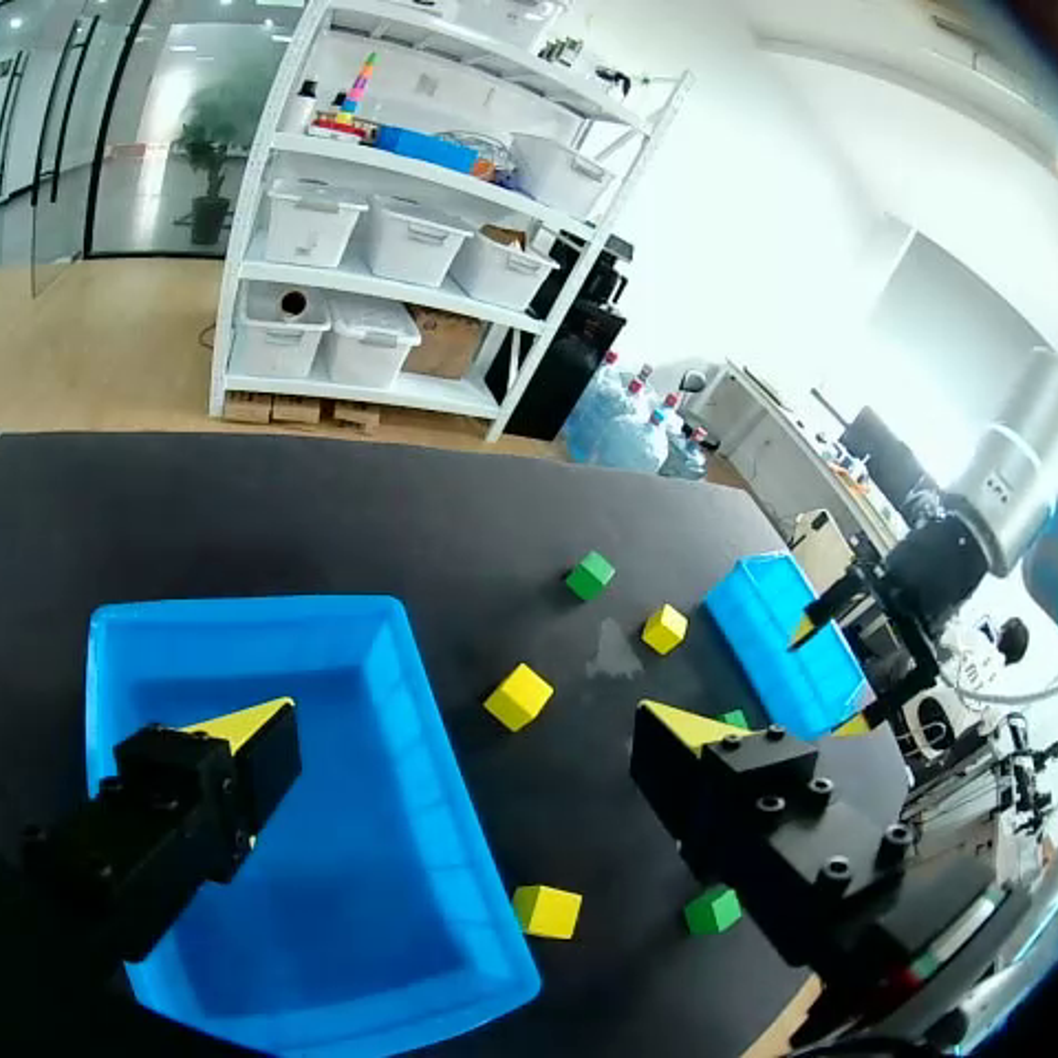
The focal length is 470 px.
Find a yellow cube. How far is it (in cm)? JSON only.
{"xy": [523, 693], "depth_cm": 29.4}
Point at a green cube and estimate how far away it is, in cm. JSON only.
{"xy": [591, 574], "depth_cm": 40.4}
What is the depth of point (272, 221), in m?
0.978
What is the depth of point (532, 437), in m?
2.011
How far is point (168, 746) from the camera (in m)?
0.065
